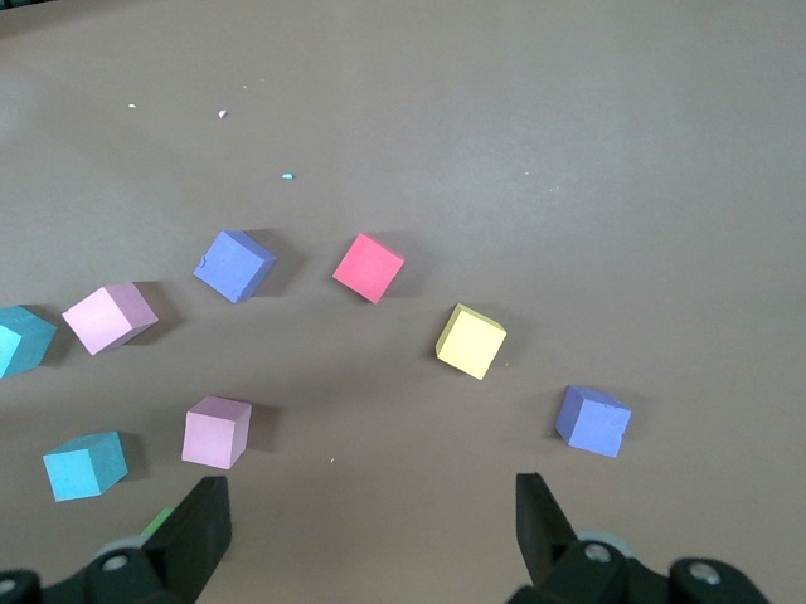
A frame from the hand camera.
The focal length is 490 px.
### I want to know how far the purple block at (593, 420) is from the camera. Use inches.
The z-distance from the camera to the purple block at (593, 420) is 22.1 inches.

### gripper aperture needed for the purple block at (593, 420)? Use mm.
Measured across, the purple block at (593, 420) comes to 79 millimetres.

